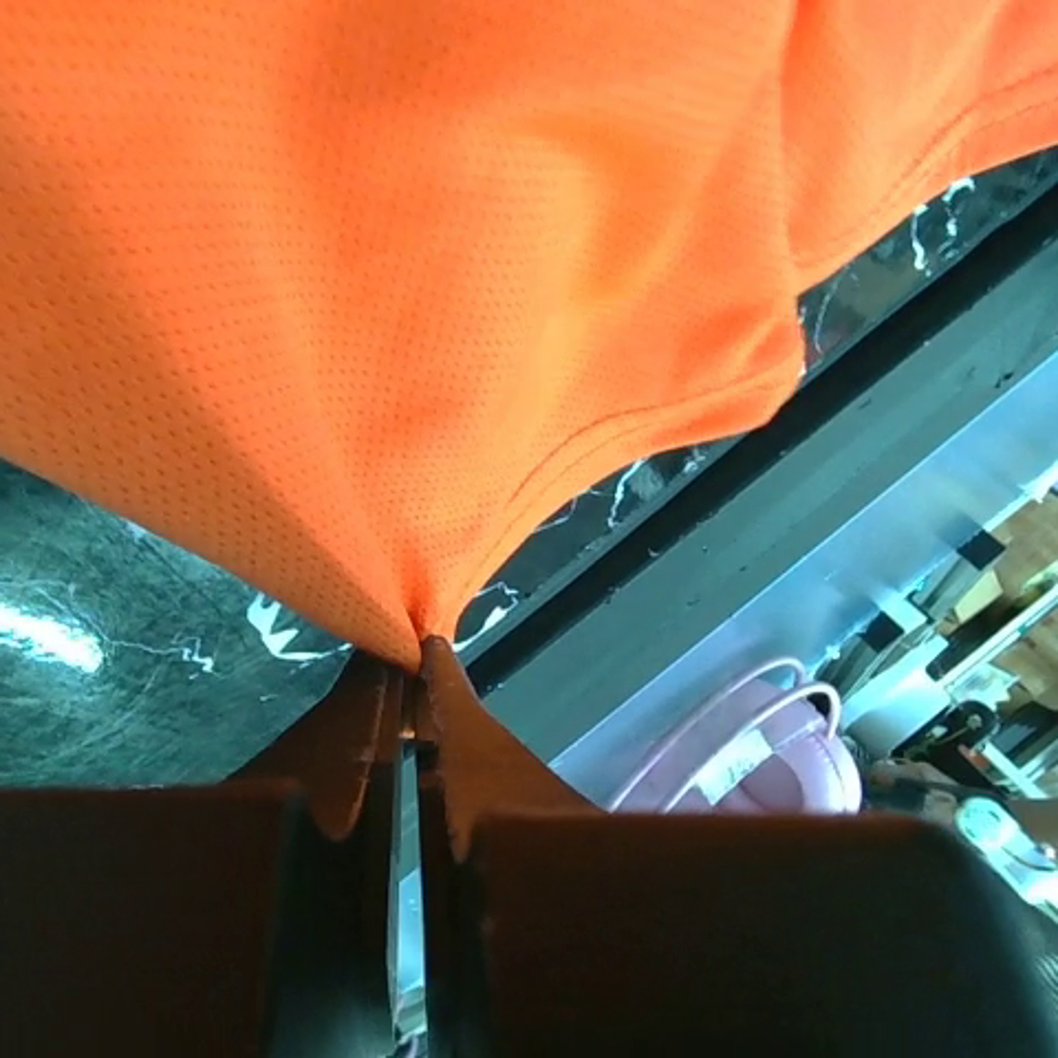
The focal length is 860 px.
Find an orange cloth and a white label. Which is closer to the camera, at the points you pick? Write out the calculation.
Orange cloth: at (322, 285), depth: about 10.3 cm
White label: at (739, 759), depth: about 45.3 cm
Comparison: 10.3 < 45.3
Closer to the camera: orange cloth
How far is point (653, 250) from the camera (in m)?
0.134
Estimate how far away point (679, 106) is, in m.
0.114
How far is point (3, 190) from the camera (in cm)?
7.3
